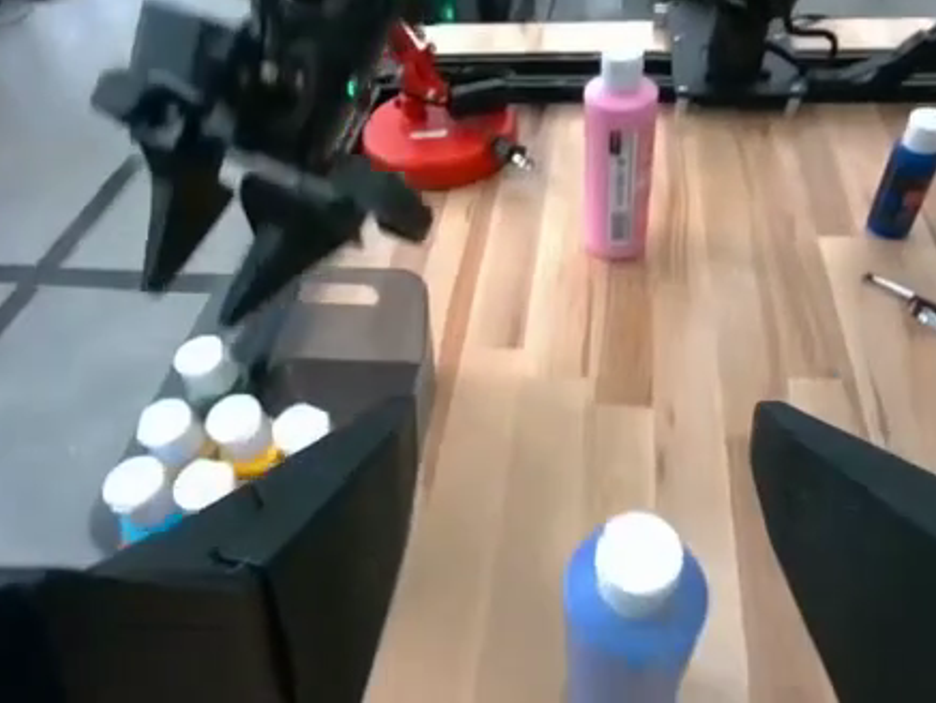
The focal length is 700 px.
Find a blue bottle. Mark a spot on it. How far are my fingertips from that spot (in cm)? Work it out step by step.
Where the fingertips would meet: at (594, 445), depth ≈ 11.0 cm
Blue bottle: at (637, 594), depth ≈ 21.1 cm
Ahead = object depth − fingertip depth = 21.1 − 11.0 = 10.1 cm
Right of the fingertips ≈ 2.3 cm
Down from the fingertips ≈ 6.3 cm
Total distance = √(ahead² + right² + down²) = √(10.1² + 2.3² + 6.3²) = 12.1 cm
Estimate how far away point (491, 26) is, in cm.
84.4
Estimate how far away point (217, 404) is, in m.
0.345
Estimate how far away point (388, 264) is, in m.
0.572
